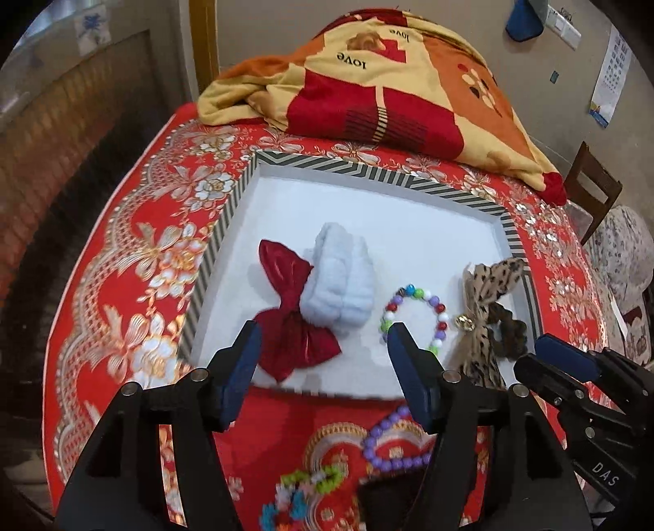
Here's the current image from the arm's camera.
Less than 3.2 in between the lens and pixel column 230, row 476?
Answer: nope
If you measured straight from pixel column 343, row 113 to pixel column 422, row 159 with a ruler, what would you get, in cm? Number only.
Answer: 14
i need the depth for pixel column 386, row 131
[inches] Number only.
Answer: 12
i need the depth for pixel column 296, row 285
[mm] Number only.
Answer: 194
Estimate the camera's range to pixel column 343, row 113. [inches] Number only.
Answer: 12
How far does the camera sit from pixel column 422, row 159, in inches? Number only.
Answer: 14
